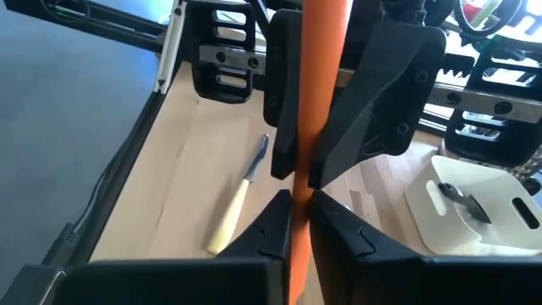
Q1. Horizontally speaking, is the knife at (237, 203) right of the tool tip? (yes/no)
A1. no

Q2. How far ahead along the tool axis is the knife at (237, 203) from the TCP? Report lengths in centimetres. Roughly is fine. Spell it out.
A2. twenty-one centimetres

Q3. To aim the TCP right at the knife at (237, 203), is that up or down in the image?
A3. down

